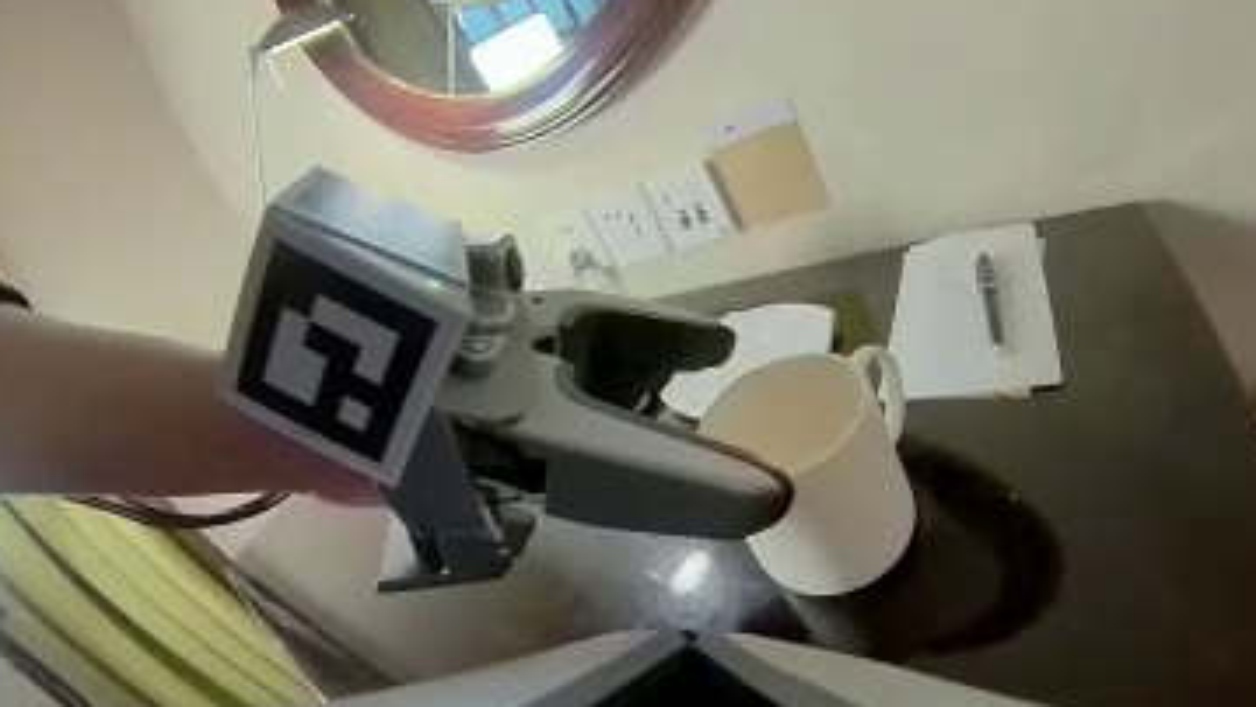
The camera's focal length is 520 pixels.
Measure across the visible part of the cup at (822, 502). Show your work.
Real span: about 11.5 cm
Endpoints: (784, 359), (847, 592)
Apparent span = sqrt((847 - 784)^2 + (592 - 359)^2) = 241 px
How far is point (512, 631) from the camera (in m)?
0.317
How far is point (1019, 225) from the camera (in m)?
0.416
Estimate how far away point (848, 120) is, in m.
0.454
